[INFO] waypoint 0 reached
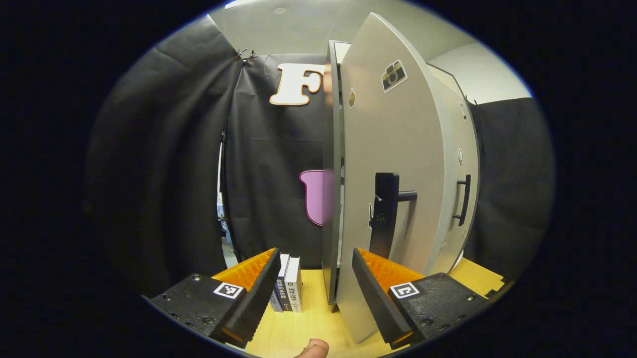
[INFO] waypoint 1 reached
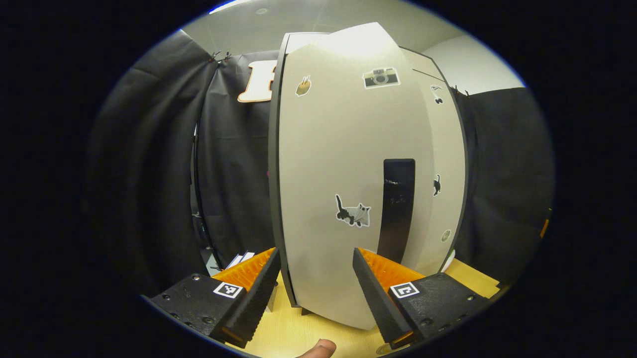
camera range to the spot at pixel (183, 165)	19.2 inches
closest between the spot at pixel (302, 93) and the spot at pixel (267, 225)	the spot at pixel (302, 93)
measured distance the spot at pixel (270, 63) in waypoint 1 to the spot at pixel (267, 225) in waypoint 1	35.4 inches
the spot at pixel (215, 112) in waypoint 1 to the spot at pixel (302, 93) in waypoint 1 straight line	22.5 inches
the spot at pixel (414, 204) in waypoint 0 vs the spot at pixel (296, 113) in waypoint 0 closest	the spot at pixel (414, 204) in waypoint 0
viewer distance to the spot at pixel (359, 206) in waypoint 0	10.6 inches
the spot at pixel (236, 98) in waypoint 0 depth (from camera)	22.9 inches
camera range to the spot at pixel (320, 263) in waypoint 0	29.6 inches
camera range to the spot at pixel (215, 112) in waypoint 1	22.3 inches
